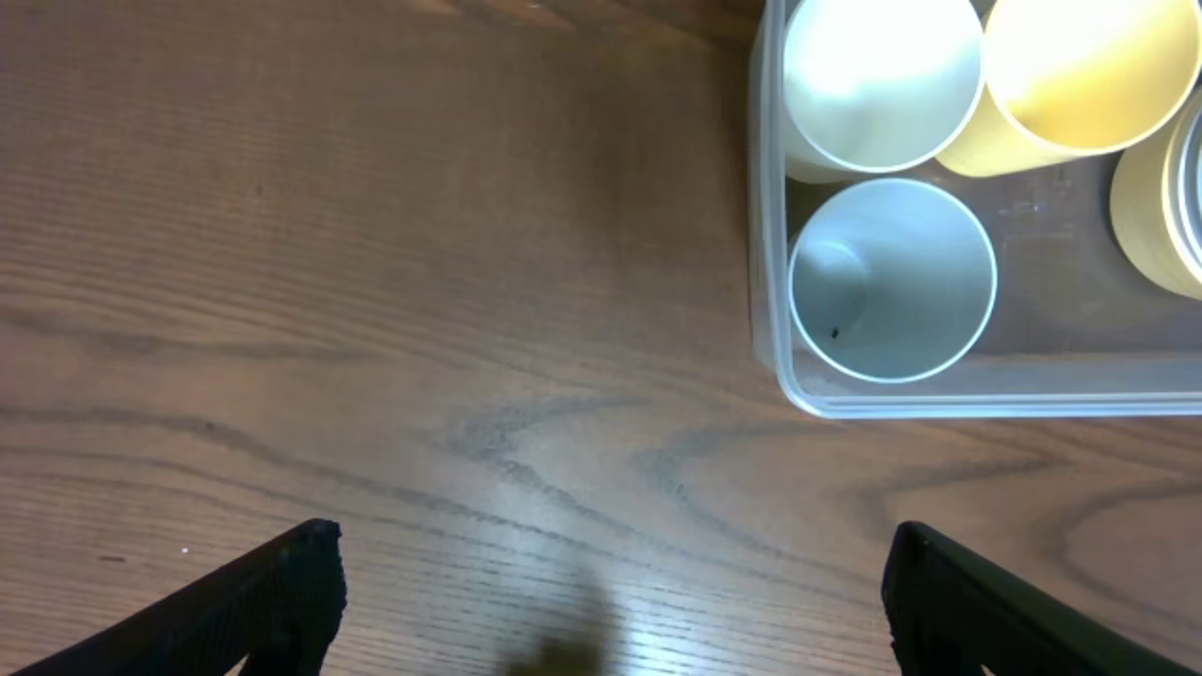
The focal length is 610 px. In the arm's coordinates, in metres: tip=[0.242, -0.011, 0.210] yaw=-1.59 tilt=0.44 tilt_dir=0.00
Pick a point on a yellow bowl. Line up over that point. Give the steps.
Yellow bowl: pixel (1092, 59)
Where the gripper would land: (605, 396)
Offset right in the picture ≈ 0.192 m
Offset up in the picture ≈ 0.145 m
Picture right, in the arm's axes = (cos(yaw), sin(yaw)) = (cos(-1.59), sin(-1.59)) = (-0.019, -1.000)
Picture up, in the arm's axes = (-sin(yaw), cos(yaw)) = (1.000, -0.019)
Move = offset right × picture right + offset up × picture up = 0.192 × (-0.019, -1.000) + 0.145 × (1.000, -0.019) = (0.141, -0.195) m
Target = tip + move = (0.242, -0.011) + (0.141, -0.195) = (0.383, -0.206) m
Distance to move = √(0.141² + (-0.195)²) = 0.241 m
Lined up already (within 0.02 m)? 0.241 ≥ 0.02, so no
